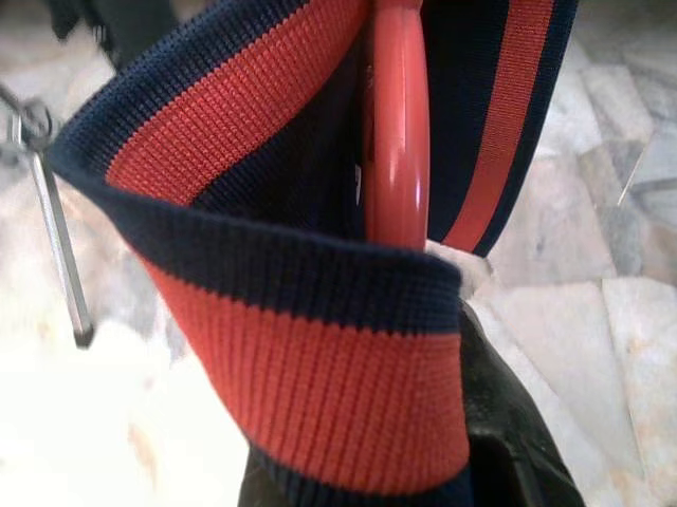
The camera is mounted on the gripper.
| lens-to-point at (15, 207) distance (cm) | 90.6 |
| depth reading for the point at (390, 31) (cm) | 6.4 |
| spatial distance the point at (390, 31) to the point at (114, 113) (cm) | 4.1 |
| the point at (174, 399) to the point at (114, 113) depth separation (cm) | 65.3 |
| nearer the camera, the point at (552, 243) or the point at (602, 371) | point at (602, 371) |
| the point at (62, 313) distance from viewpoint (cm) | 77.5 |
